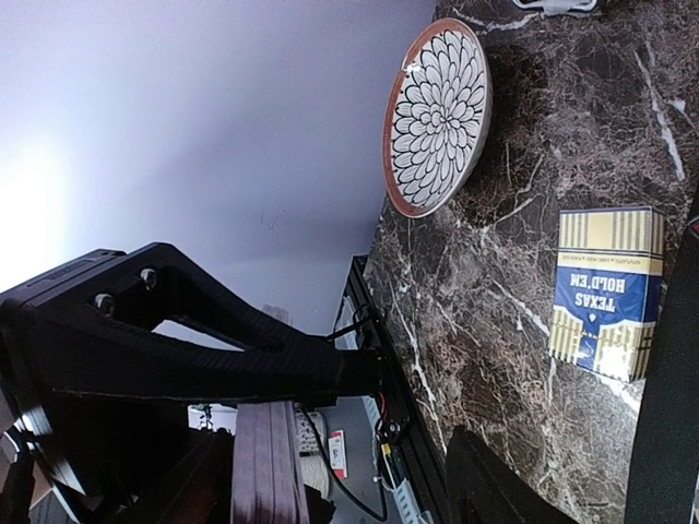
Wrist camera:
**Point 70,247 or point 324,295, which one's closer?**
point 70,247

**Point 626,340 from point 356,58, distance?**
Approximately 45.4 centimetres.

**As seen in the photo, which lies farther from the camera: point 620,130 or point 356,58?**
Point 356,58.

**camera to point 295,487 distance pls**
Point 295,487 sits about 6.1 centimetres away.

